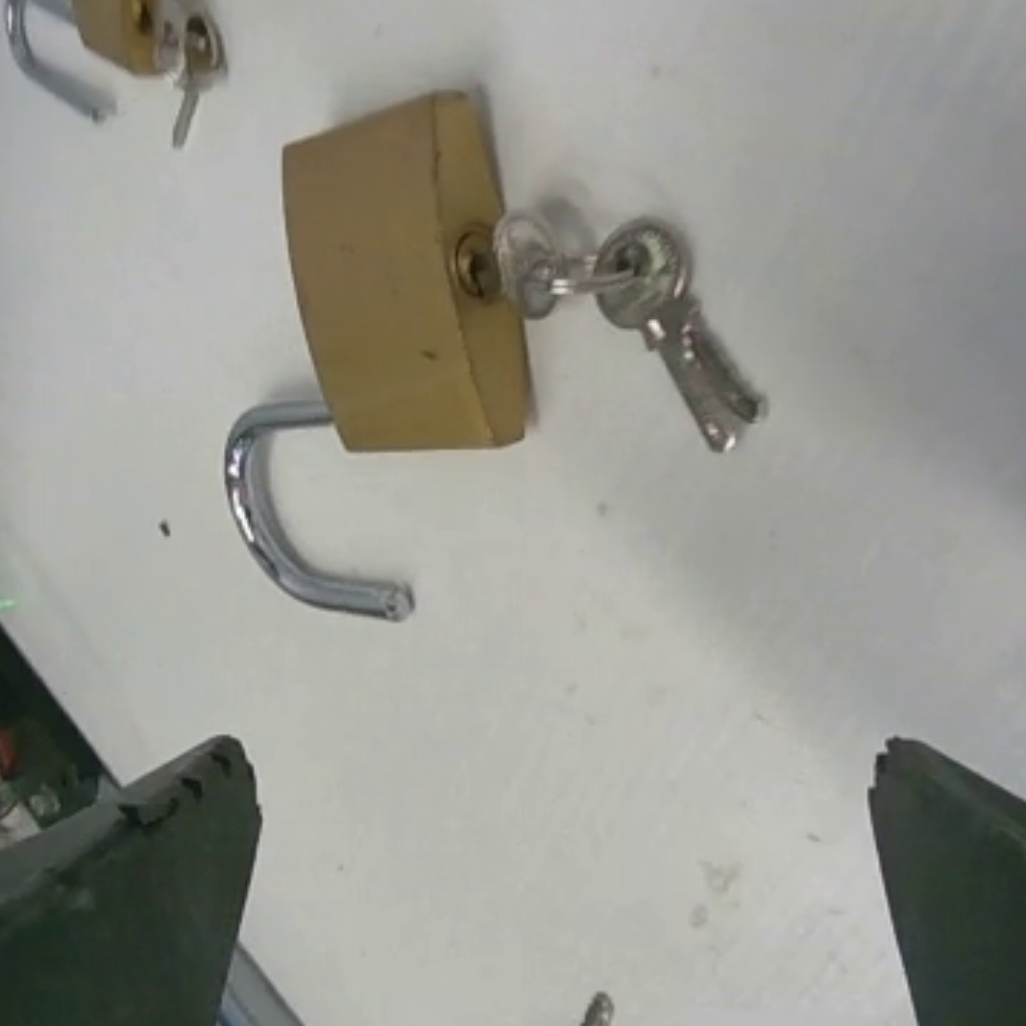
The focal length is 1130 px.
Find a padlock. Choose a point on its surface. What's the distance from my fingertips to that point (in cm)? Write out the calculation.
Where the fingertips would meet: pixel (566, 763), depth: about 14.9 cm
Padlock: pixel (390, 191), depth: about 21.6 cm
Ahead = object depth - fingertip depth = 21.6 - 14.9 = 6.7 cm
Right of the fingertips: about -3.5 cm
Down from the fingertips: about -10.2 cm
Straight-line distance = sqrt(ahead^2 + right^2 + down^2) = sqrt(6.7^2 + (-3.5)^2 + (-10.2)^2) = 12.7 cm
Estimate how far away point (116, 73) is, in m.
0.290
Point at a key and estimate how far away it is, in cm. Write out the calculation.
Location: (647, 249)
Edges: (618, 229), (730, 446)
Size in pixels = sqrt((730 - 618)^2 + (446 - 229)^2) = 244 px
Physical size: about 4.4 cm
Distance from the camera = focal length * physical size / size in pixels = 1130 * 4.4 / 244 = 20.4 cm
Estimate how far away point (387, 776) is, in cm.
30.8
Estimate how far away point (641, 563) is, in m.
0.225
